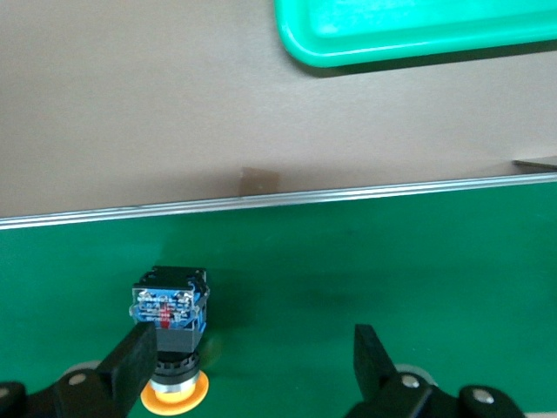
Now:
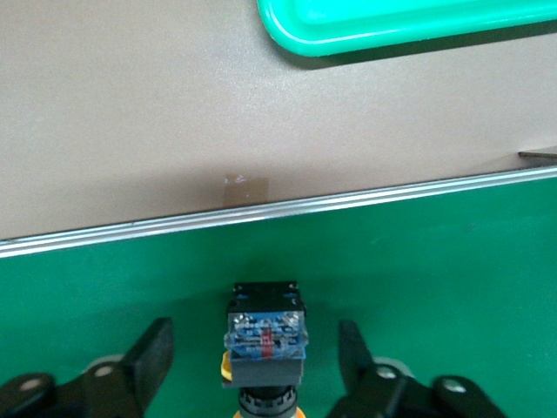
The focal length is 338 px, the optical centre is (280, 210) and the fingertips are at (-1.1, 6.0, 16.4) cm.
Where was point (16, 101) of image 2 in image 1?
[70, 96]
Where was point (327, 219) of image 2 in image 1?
[325, 209]
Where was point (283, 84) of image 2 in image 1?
[296, 90]
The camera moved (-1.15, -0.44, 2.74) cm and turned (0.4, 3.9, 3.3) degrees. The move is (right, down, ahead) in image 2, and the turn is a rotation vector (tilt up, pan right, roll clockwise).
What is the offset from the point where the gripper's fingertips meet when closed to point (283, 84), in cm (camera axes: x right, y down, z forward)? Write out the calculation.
In image 1: (296, 90)
Lens distortion: small
Corrected for the turn = (296, 90) rotated by (-0.4, -3.9, -3.3) degrees = (266, 93)
Shift in x = 266 − 283 = -17 px
Pixels from centre = 266 − 280 = -14 px
Depth = (focal length × move right − pixels from centre × move ahead) / shift = (338 × (-1.15) − (-14) × 2.74) / (-17) = (-388.7 − (-38.36)) / (-17) = -350.34 / (-17) = 20.6 cm
Right of the camera = (x − centre x) × depth / focal length = (283 − 280) × 20.6 / 338 = 0.2 cm
Down from the camera = (y − centre y) × depth / focal length = (84 − 210) × 20.6 / 338 = -7.7 cm
Offset = (right, down, depth) − fingertips = (0.2, -7.7, 20.6) − (-1.1, 6.0, 16.4) = (1.3, -13.7, 4.2) cm
Would the fingertips close on that exact spot? no
